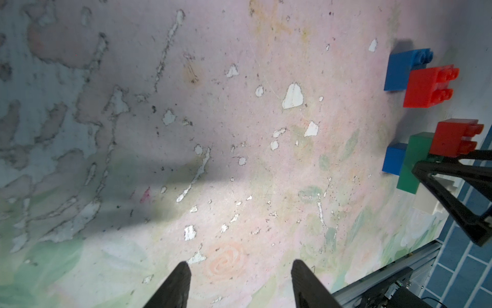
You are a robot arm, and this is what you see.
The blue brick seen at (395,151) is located 0.230 metres from the end effector's fingertips.
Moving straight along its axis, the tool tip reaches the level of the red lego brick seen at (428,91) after 0.102 metres.
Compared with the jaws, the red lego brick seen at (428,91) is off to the right.
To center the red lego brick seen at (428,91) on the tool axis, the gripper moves 0.167 metres to the right and 0.073 metres up.
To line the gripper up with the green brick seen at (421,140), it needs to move 0.194 metres to the right.
